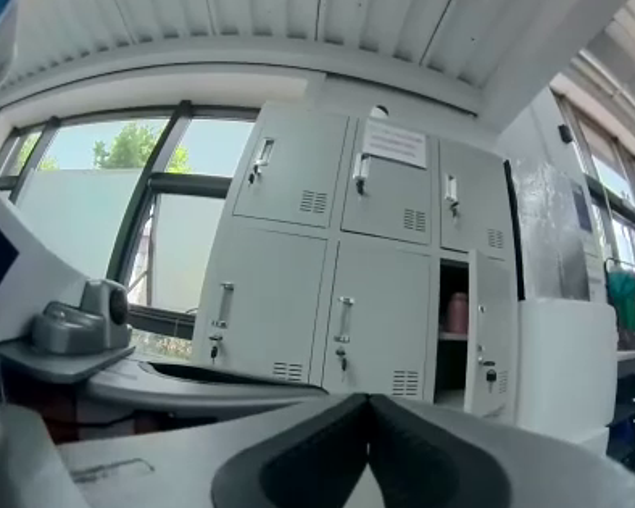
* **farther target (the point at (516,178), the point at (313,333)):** point at (516,178)
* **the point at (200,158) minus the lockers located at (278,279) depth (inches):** 40.2
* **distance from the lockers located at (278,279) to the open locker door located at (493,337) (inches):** 22.7
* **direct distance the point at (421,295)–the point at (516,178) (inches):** 27.1
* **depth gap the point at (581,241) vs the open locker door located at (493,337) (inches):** 7.5
